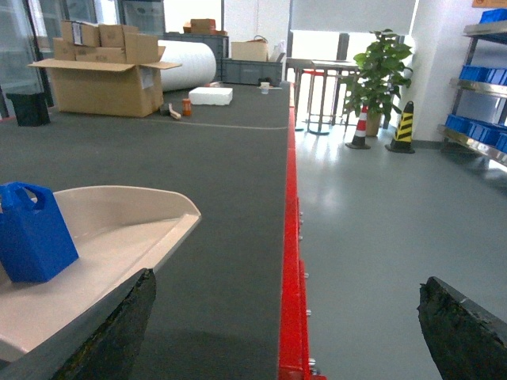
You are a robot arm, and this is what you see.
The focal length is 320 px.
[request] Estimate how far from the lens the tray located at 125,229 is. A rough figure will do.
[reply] 382 millimeters from the camera.
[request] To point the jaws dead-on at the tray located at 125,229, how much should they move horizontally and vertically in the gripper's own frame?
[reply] Shift 175 millimeters left and 156 millimeters down.
